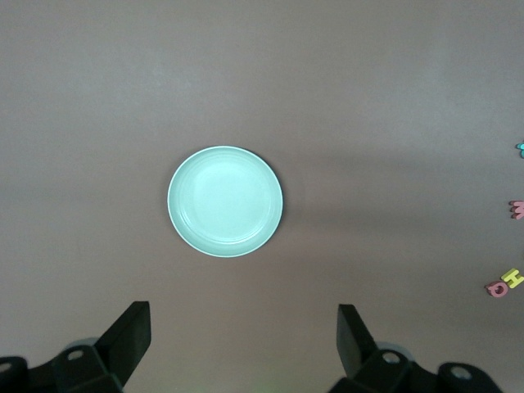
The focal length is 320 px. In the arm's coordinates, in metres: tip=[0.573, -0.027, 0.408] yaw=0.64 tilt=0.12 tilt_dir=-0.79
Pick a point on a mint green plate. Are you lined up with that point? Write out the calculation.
Mint green plate: pixel (224, 194)
Going straight down, the gripper lands at: (254, 188)
Offset right in the image ≈ -0.054 m
Offset up in the image ≈ -0.011 m
Image right, in the arm's axes = (cos(yaw), sin(yaw)) = (cos(0.64), sin(0.64)) = (0.802, 0.597)
Image up, in the arm's axes = (-sin(yaw), cos(yaw)) = (-0.597, 0.802)
Move = offset right × image right + offset up × image up = -0.054 × (0.802, 0.597) + (-0.011) × (-0.597, 0.802) = (-0.037, -0.041) m
New position = tip + move = (0.573, -0.027) + (-0.037, -0.041) = (0.536, -0.068) m
Distance to move = √((-0.037)² + (-0.041)²) = 0.055 m
Lined up (within 0.02 m)? 0.055 ≥ 0.02, so no
